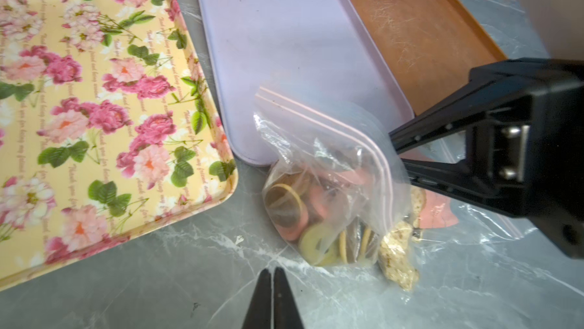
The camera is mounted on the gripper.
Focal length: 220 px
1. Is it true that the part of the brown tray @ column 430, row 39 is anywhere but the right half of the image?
No.
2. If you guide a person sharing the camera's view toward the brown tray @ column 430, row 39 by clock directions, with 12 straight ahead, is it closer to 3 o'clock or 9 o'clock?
3 o'clock.
